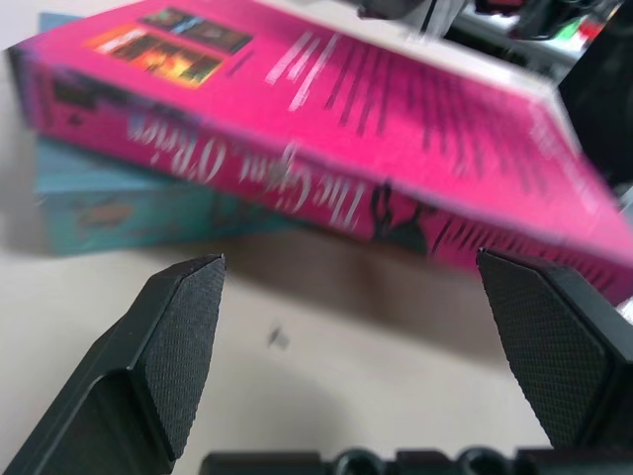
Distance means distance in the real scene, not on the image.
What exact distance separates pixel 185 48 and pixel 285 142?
3.13 inches

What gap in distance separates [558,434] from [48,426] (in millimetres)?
84

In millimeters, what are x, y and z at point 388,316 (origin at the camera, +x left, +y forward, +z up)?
(-29, 158, -31)

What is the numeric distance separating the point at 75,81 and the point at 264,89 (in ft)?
0.224

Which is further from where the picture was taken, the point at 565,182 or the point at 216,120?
the point at 565,182

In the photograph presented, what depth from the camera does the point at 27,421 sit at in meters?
0.101

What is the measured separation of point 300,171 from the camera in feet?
0.452

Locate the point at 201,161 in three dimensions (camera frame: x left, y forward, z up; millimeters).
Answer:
(41, 141, 28)

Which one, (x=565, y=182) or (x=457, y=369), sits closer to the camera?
(x=457, y=369)

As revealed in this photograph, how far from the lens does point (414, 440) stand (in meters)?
0.124

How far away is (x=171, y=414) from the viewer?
0.068m

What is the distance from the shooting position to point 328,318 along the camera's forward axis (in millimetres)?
149

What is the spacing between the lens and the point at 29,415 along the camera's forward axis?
102 millimetres

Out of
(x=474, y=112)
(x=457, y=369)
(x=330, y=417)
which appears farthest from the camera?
(x=474, y=112)

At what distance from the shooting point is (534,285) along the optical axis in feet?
0.255

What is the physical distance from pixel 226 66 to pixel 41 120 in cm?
7.5

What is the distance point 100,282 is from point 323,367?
3.27 inches

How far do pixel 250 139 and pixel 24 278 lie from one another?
8.9 centimetres

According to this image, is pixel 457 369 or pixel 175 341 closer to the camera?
pixel 175 341

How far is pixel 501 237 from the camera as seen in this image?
0.141 m

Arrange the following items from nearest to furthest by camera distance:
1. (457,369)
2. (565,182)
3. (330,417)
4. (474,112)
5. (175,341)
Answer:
1. (175,341)
2. (330,417)
3. (457,369)
4. (565,182)
5. (474,112)

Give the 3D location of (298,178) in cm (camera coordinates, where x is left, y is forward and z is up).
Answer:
(0.6, 14.0, 2.2)

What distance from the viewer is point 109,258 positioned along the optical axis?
144 millimetres
